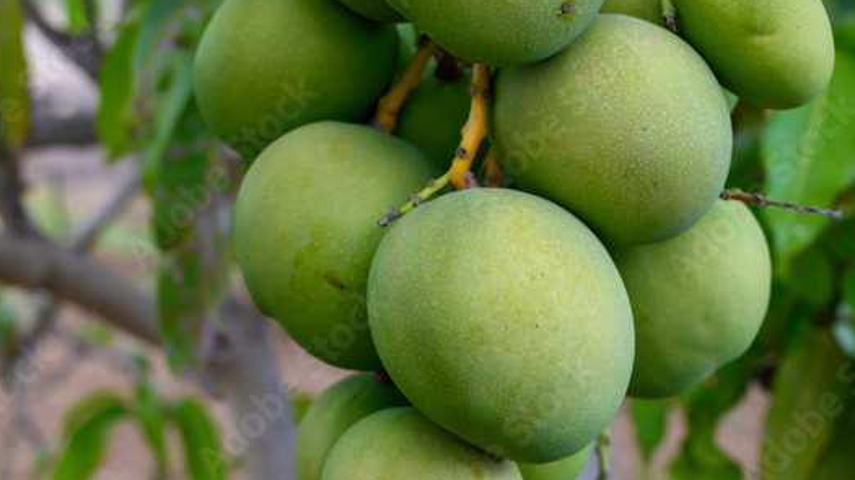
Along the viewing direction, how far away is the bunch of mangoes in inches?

17.8 in

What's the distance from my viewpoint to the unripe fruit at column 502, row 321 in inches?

16.7 in

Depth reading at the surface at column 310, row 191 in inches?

18.7 in

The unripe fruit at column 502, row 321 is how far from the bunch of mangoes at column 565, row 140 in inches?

2.5 in

